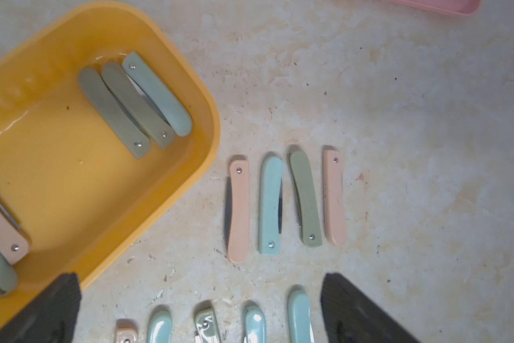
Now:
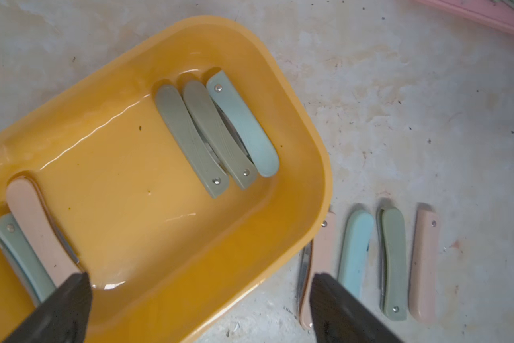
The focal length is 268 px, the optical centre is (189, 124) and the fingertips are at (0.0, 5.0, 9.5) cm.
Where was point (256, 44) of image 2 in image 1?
[143, 18]
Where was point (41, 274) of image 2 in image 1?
out of view
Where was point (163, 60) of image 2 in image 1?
[78, 46]
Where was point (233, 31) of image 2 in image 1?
[125, 12]
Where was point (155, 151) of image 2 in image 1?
[83, 126]
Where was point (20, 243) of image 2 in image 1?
out of view
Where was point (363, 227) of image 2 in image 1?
[273, 170]
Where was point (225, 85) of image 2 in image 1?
[138, 63]
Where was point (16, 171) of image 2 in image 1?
out of view
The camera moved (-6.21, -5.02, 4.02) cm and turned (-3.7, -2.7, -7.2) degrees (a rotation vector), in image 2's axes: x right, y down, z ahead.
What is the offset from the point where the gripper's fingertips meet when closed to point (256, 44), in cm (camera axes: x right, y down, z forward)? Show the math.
Match in image 1: (143, 18)
Lens distortion: small
Without the rotation = (143, 18) rotated by (3.7, 2.7, 7.2) degrees = (170, -6)
Parallax in x = 170 − 256 = -86 px
Pixels from centre = 170 − 189 = -19 px
Depth = (focal length × move right − pixels from centre × move ahead) ÷ parallax = (268 × (-6.21) − (-19) × 4.02) ÷ (-86) = (-1664.28 − (-76.38)) ÷ (-86) = -1587.9 ÷ (-86) = 18.5 cm
Right of the camera ≈ 4.6 cm
Down from the camera ≈ -5.2 cm
From the fingertips = (right, down, depth) − fingertips = (4.6, -5.2, 18.5) − (0.0, 5.0, 9.5) = (4.6, -10.2, 9.0) cm
Between the fingers? no
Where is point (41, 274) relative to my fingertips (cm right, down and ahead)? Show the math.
Match in image 1: out of view, so can't triangulate
Depth ≈ 20.1 cm
Right of the camera ≈ -11.2 cm
Down from the camera ≈ 10.5 cm
From the fingertips = (right, down, depth) − fingertips = (-11.2, 10.5, 20.1) − (0.0, 5.0, 9.5) = (-11.2, 5.5, 10.6) cm
Between the fingers? no
